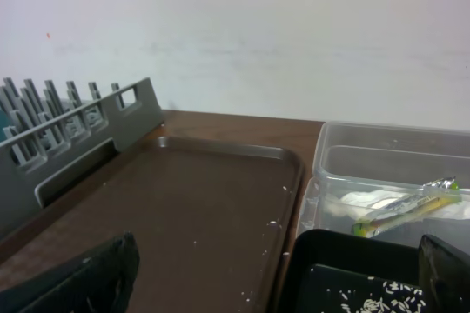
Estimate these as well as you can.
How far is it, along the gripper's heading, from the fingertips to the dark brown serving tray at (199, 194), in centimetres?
26.3 cm
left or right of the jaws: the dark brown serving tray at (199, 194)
left
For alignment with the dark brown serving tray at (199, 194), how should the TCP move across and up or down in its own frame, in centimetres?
left 10.4 cm / down 14.2 cm
